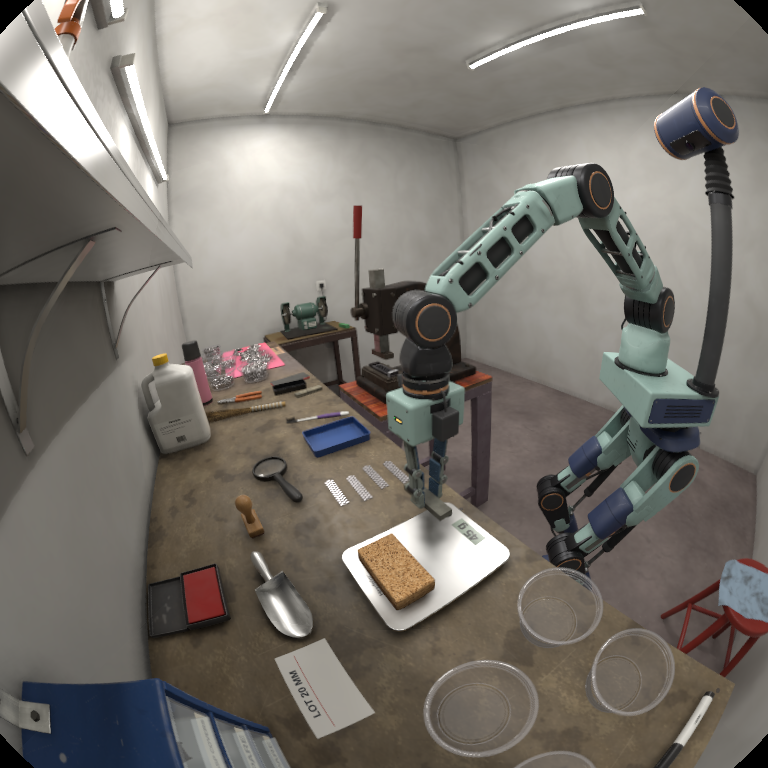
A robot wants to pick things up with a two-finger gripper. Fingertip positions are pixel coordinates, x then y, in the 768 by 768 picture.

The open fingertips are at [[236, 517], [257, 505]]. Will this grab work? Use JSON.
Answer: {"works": true}

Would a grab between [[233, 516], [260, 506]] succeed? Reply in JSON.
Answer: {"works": true}

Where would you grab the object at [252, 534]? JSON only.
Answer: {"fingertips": [[234, 515], [258, 505]]}

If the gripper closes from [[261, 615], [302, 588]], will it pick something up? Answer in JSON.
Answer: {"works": true}

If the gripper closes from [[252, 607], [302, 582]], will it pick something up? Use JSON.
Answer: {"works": true}

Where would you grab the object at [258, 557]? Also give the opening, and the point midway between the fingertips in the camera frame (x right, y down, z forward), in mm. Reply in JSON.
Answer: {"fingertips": [[255, 607], [299, 584]], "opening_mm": 78, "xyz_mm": [-156, 313, 370]}

